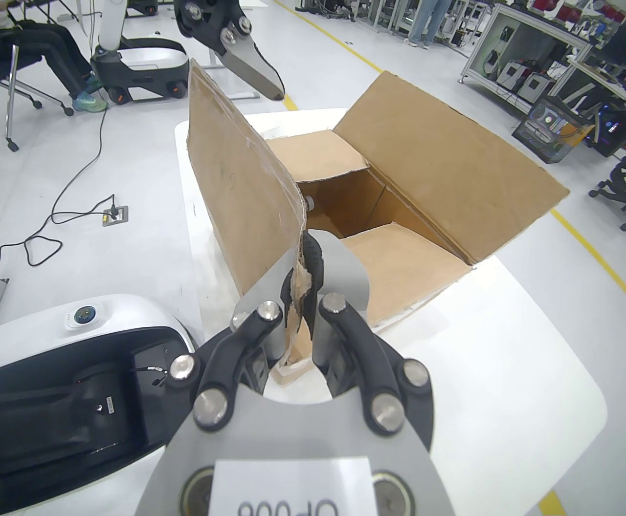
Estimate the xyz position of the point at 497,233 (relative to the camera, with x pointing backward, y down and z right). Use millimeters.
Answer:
(-254, -17, 221)

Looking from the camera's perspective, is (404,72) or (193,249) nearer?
(193,249)

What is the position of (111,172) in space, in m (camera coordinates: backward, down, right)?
(-1.324, -0.440, -1.107)

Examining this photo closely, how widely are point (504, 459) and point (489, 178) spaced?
0.382 metres

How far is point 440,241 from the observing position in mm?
293

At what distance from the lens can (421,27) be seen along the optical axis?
360.4 centimetres

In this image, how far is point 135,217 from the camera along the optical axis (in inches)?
46.22

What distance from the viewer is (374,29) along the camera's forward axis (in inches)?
152.81

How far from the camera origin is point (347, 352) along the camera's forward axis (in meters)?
0.076

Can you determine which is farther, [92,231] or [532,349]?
[92,231]

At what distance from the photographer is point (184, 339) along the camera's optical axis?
2.089 ft

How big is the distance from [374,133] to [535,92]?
3448 millimetres

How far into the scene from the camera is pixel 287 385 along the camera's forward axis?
324 mm

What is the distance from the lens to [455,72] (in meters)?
3.106

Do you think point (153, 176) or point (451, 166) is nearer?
point (451, 166)

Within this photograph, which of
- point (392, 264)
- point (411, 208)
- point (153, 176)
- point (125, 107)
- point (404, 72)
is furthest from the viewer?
point (404, 72)

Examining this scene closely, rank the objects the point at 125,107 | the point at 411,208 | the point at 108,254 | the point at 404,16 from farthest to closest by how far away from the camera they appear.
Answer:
the point at 404,16 → the point at 125,107 → the point at 108,254 → the point at 411,208

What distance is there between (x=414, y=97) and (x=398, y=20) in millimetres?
5254

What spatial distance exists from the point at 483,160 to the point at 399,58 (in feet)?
13.030

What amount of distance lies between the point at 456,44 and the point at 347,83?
3542mm

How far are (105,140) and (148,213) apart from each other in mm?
774

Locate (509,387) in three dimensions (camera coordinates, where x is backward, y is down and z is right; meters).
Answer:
(-0.340, 0.220, 0.328)

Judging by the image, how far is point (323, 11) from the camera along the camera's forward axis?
3.991 metres
